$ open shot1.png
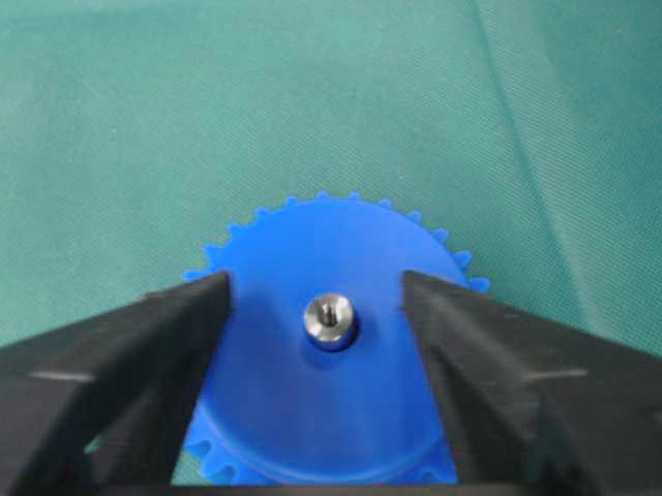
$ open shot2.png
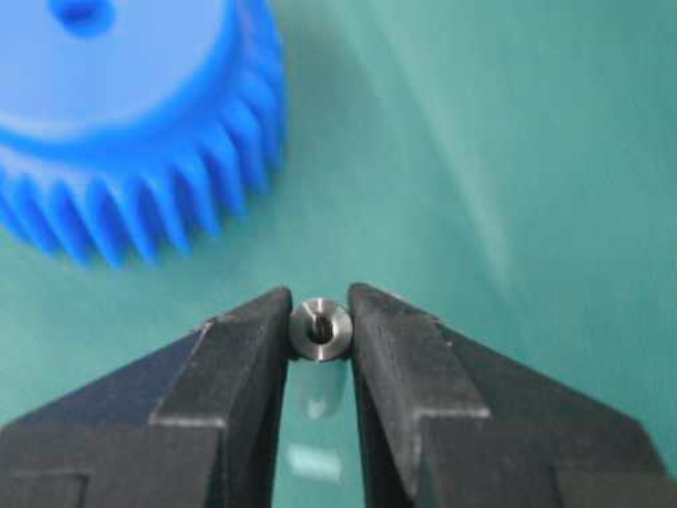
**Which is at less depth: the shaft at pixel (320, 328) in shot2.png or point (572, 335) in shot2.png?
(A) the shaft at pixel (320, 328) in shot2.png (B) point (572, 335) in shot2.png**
A

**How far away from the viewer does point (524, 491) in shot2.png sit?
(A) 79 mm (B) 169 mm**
A

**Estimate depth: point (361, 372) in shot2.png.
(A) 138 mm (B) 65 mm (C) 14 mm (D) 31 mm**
A

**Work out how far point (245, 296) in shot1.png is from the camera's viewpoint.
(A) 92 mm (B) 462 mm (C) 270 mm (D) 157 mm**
D

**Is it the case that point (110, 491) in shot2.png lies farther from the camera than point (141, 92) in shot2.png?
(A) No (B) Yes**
A

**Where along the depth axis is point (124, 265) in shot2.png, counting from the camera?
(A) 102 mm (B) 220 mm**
B

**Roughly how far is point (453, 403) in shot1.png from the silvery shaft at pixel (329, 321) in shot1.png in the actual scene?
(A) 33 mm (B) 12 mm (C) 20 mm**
A

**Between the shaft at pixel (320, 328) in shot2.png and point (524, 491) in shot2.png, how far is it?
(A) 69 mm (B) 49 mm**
A

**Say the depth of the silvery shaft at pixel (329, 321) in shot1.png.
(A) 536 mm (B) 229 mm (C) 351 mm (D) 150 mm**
D

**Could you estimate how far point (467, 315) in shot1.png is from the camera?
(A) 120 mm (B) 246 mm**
A

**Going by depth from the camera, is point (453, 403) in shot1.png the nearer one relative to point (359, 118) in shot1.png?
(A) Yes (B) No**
A

